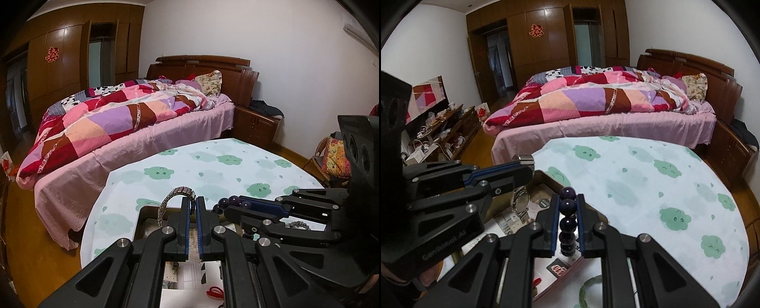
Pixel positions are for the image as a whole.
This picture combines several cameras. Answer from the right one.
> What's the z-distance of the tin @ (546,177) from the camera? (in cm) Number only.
24.0
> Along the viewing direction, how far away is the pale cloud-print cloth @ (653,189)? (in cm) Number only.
23.5
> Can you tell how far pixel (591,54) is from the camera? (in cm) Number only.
307.2
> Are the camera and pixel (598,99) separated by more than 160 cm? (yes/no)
no
